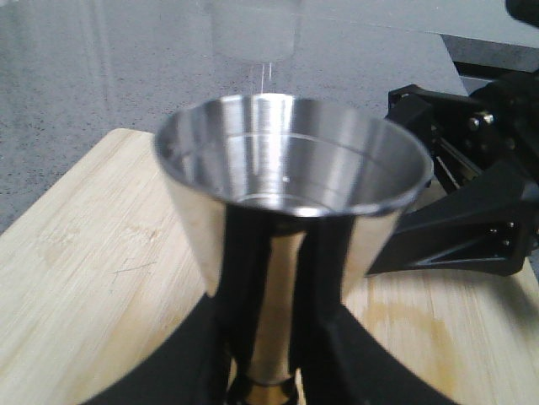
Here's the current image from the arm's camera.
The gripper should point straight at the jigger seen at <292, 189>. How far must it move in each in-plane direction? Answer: Right: 0.6cm, up: 3.7cm
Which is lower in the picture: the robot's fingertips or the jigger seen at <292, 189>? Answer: The robot's fingertips
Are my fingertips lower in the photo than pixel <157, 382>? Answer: No
